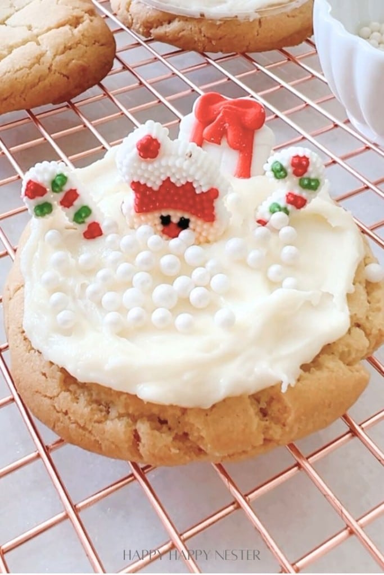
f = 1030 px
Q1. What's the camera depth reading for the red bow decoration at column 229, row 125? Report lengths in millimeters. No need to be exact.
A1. 278

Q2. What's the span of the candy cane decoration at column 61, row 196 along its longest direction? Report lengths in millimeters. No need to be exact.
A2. 25

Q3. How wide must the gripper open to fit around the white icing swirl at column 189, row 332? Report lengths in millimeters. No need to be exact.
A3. 80

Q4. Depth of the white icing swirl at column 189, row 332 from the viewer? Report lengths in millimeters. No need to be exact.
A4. 250

